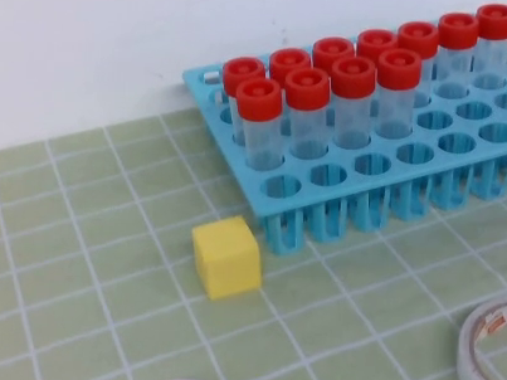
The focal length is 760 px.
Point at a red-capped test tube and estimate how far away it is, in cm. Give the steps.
Position in the image: (308, 93)
Endpoints: (307, 68), (307, 159)
Size in pixels = 159 − 68 = 91 px
Real size ≈ 6.6 cm
Depth = focal length × real size ÷ size in pixels = 760 × 6.6 ÷ 91 = 55.1 cm
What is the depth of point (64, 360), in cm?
48.9
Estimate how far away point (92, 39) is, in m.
0.660
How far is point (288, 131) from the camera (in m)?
0.574
